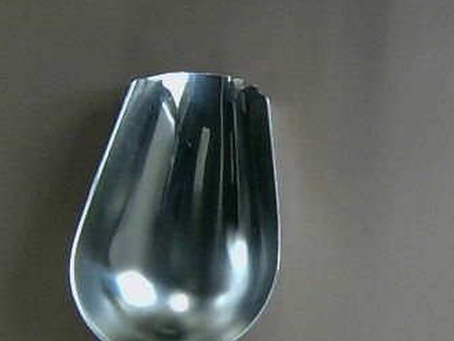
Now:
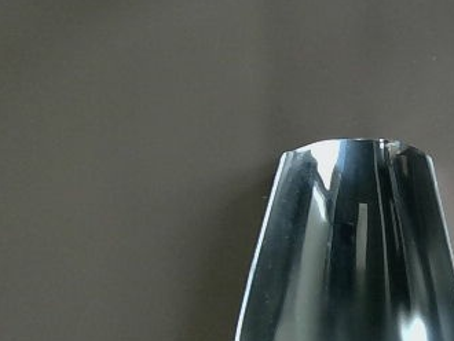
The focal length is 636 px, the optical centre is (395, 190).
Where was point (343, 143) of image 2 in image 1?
[192, 76]
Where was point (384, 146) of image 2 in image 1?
[231, 82]
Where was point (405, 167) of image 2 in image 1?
[244, 104]
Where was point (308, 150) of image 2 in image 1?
[160, 80]
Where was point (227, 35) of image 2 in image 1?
out of view
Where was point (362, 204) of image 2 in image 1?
[205, 132]
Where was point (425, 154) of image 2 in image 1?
[265, 96]
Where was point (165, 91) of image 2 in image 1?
[26, 5]
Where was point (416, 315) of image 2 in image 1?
[240, 235]
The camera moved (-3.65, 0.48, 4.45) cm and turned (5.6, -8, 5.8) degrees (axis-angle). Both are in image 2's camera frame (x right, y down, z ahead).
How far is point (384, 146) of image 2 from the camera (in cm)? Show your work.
Same point in image 1: (231, 82)
Lens distortion: small
Without the rotation = (231, 82) rotated by (-5.6, 8, -5.8) degrees = (318, 159)
Parallax in x = 318 - 384 = -66 px
Pixels from centre = 318 - 395 = -77 px
Depth = (focal length * move right - pixels from centre * move ahead) / parallax = (636 * (-3.65) - (-77) * 4.45) / (-66) = (-2321.4 - (-342.65)) / (-66) = -1978.75 / (-66) = 30.0 cm
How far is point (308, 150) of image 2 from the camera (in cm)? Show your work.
Same point in image 1: (160, 80)
Lens distortion: small
Without the rotation = (160, 80) rotated by (-5.6, 8, -5.8) degrees = (252, 165)
Parallax in x = 252 - 308 = -56 px
Pixels from centre = 252 - 395 = -143 px
Depth = (focal length * move right - pixels from centre * move ahead) / parallax = (636 * (-3.65) - (-143) * 4.45) / (-56) = (-2321.4 - (-636.35)) / (-56) = -1685.05 / (-56) = 30.1 cm
